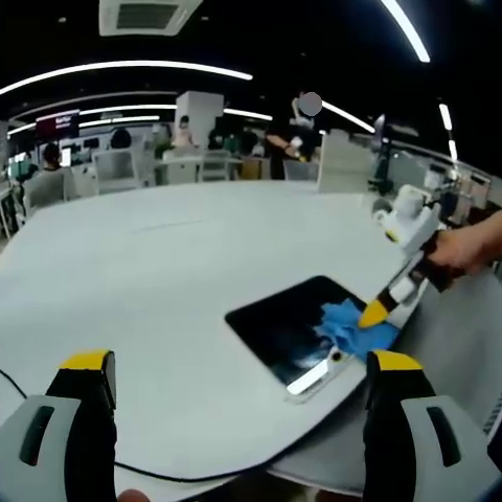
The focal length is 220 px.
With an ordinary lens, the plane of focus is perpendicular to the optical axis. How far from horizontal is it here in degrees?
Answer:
63°
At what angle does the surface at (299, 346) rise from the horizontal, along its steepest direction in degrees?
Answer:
0°
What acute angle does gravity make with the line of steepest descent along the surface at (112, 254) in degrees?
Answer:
90°
